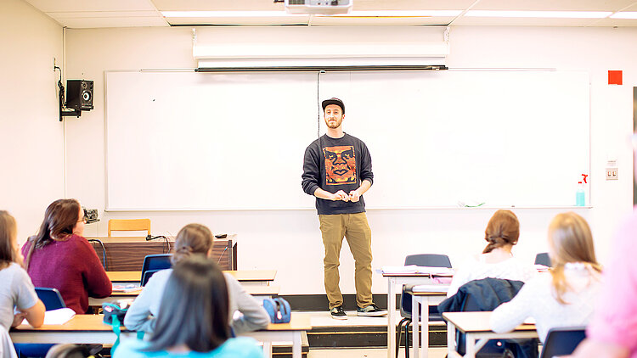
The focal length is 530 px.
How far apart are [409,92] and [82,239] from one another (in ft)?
12.2

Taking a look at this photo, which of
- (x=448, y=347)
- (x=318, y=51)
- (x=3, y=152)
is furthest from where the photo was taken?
(x=318, y=51)

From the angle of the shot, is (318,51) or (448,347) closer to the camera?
(448,347)

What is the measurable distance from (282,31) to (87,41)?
2.06m

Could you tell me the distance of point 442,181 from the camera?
5656 millimetres

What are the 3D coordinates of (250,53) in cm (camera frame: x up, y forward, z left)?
(129, 544, 71)

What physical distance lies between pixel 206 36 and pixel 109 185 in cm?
188

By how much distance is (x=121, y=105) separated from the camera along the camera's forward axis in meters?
5.57

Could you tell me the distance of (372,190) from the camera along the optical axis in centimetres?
562

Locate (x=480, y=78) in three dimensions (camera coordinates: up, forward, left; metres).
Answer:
(1.08, 5.66, -1.74)

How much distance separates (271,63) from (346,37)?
0.85 metres

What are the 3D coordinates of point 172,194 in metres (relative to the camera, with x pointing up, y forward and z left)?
(-0.17, 5.59, 1.54)

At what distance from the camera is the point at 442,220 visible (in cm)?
568

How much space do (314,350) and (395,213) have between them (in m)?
1.83

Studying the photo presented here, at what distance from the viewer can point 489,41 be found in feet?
18.6

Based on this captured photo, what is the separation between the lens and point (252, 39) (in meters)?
5.57

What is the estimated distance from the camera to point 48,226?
9.71ft

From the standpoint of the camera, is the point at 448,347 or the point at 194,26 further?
the point at 194,26

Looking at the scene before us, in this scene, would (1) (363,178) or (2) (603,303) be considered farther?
(1) (363,178)

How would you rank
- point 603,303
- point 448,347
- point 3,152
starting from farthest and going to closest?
point 3,152, point 448,347, point 603,303

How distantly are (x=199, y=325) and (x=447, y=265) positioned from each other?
3.26 m

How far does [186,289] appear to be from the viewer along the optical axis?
135 centimetres

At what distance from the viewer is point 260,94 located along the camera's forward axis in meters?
5.60
